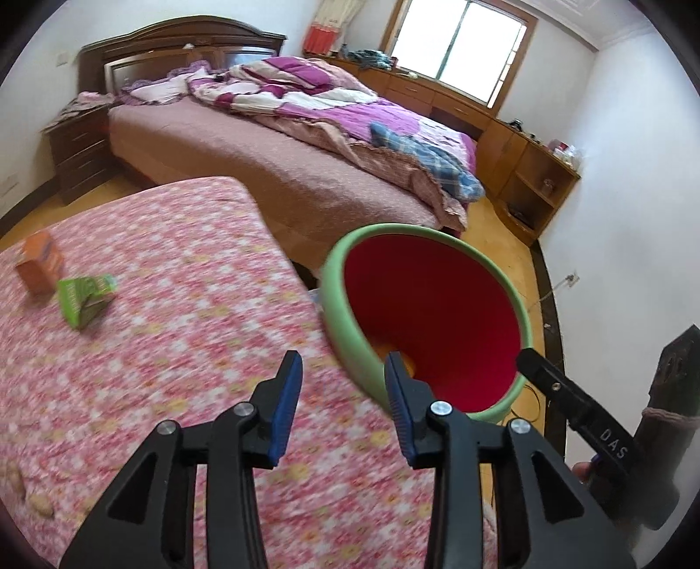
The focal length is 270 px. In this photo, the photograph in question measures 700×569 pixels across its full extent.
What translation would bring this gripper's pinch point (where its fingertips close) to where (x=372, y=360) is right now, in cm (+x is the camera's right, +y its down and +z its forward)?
(1.8, 1.4, 5.2)

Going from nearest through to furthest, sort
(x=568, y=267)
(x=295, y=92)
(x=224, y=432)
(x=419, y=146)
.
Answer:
(x=224, y=432), (x=419, y=146), (x=295, y=92), (x=568, y=267)

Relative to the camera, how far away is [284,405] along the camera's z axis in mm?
83

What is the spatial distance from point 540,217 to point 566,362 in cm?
154.7

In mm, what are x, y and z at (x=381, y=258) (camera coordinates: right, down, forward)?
(44, -38, 335)

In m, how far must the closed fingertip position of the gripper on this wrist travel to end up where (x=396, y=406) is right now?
0.044

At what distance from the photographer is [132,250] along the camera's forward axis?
8.45 inches

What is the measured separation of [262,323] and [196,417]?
0.091 m

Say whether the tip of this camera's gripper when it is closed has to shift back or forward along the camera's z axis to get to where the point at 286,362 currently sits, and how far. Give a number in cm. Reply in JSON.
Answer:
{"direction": "back", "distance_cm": 2.5}

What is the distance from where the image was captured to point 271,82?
118.6 centimetres

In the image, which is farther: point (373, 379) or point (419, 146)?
point (419, 146)

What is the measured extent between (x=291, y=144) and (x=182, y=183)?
54.4 centimetres

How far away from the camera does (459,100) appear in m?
2.063

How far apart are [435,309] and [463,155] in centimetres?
112.3

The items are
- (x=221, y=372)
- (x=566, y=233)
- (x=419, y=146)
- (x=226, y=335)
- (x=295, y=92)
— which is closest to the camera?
(x=221, y=372)

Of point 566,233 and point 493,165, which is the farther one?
point 493,165

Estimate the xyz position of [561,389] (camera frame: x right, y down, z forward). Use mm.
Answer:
(131, 61, 117)

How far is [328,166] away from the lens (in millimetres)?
686

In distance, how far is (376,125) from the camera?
2.200 feet

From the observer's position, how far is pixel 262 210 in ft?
2.426

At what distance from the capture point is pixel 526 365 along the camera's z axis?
147 millimetres

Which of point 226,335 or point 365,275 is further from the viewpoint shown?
point 365,275

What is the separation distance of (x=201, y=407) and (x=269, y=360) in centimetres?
6.3

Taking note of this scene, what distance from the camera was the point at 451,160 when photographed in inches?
30.16

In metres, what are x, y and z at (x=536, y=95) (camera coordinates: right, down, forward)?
(2.091, -2.147, 1.808)

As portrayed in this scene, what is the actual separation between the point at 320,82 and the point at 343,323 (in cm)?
164.9

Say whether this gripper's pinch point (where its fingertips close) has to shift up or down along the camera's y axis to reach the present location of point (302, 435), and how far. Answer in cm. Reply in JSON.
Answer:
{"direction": "down", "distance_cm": 6.3}
